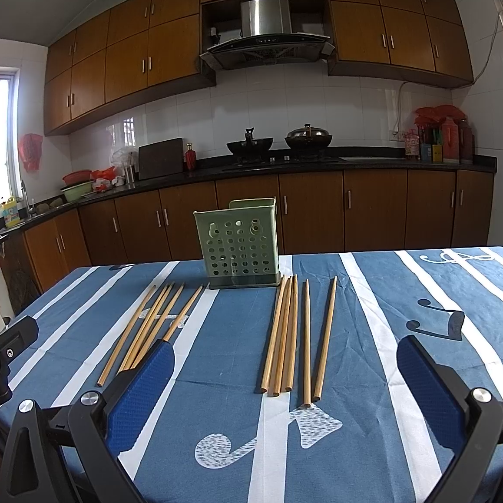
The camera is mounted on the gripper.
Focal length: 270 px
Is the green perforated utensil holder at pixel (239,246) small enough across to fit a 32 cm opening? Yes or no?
yes

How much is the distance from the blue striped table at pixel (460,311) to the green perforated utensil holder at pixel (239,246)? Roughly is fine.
Roughly 37 cm in a straight line.

